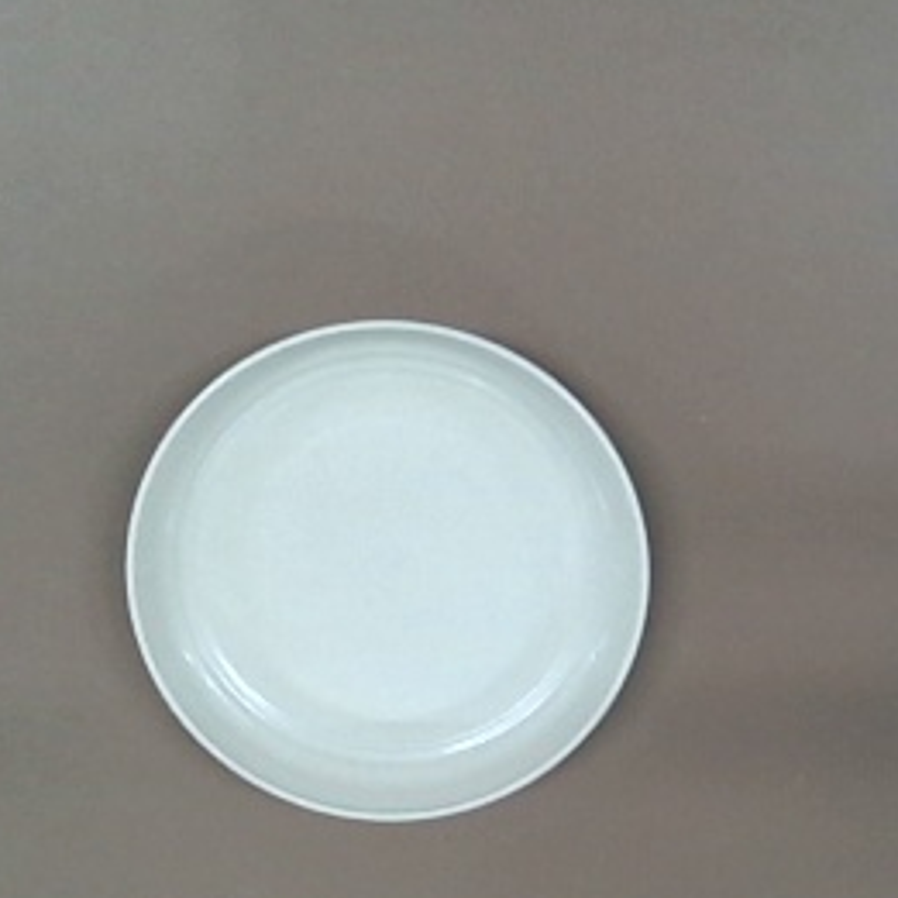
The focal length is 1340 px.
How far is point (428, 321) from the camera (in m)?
0.51
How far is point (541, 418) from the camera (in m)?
0.50
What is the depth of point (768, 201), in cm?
49.5
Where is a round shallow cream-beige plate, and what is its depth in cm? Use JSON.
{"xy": [387, 565], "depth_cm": 52.4}
